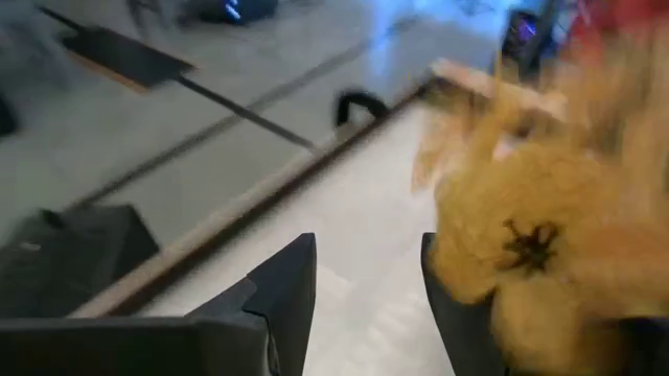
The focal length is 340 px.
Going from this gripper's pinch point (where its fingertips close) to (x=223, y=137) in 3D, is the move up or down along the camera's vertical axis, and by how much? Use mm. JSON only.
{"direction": "up", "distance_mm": 315}

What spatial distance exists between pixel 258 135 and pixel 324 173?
1.456 m

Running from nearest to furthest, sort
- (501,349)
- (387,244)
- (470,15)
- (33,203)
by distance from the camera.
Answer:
(501,349), (387,244), (33,203), (470,15)

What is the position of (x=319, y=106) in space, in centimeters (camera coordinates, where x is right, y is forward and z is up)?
(-11.0, 207.4, 52.6)

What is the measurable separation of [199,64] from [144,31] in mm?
865

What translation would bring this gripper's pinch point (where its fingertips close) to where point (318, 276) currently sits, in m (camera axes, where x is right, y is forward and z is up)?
(-0.030, 0.251, -0.071)

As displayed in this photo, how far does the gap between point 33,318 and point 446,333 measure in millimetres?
742

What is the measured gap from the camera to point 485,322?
69 mm

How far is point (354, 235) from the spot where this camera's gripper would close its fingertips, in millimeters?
293

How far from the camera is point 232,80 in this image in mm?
2291

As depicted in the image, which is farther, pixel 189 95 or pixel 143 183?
pixel 189 95

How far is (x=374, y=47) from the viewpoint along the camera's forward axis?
2.723 m

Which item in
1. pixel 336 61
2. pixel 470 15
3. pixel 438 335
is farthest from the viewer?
pixel 470 15

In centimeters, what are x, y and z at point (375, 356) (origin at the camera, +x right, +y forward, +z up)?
(3.5, 30.3, -14.8)

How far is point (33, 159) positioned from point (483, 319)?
7.393 ft

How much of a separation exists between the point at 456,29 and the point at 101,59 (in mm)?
2879

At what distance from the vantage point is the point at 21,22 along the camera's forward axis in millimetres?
2026

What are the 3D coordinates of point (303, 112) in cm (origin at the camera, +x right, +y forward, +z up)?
(-20.1, 202.5, 47.6)

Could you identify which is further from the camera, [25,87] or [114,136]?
[25,87]

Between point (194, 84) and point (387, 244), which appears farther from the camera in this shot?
point (194, 84)

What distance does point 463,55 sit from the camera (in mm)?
2588

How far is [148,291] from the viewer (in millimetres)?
332

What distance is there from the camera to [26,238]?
2.209 feet

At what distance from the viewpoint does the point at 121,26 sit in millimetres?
2883

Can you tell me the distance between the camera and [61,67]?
7.564 ft

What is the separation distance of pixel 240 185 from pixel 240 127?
0.471 meters

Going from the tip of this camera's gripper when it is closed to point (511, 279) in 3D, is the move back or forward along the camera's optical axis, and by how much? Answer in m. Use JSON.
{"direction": "back", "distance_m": 0.041}
